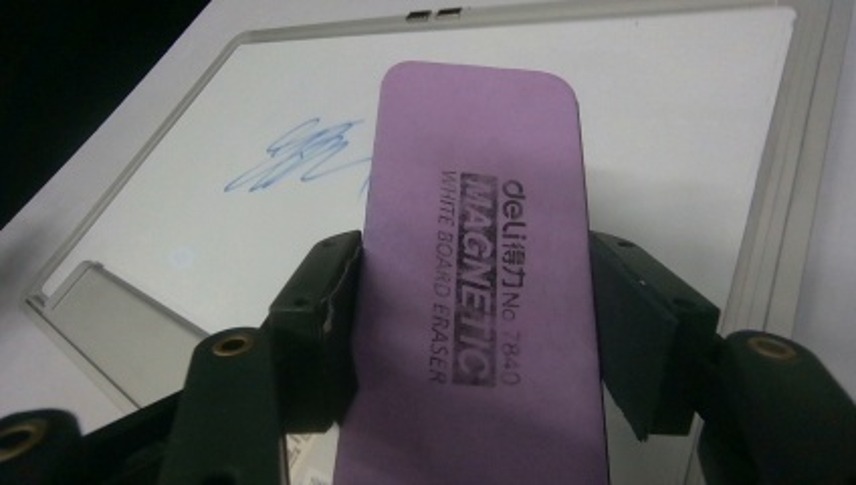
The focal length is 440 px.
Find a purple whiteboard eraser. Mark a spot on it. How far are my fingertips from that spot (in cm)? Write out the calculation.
Where the fingertips would meet: at (462, 267), depth: about 11.2 cm
Purple whiteboard eraser: at (477, 411), depth: about 8.1 cm
Ahead = object depth - fingertip depth = 8.1 - 11.2 = -3.1 cm
Right of the fingertips: about 0.0 cm
Down from the fingertips: about 2.5 cm
Straight-line distance = sqrt(ahead^2 + right^2 + down^2) = sqrt((-3.1)^2 + 0.0^2 + 2.5^2) = 4.0 cm
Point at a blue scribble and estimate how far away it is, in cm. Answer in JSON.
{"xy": [303, 150], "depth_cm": 28.3}
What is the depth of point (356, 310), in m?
0.088
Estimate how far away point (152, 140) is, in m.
0.383
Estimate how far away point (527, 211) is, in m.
0.094
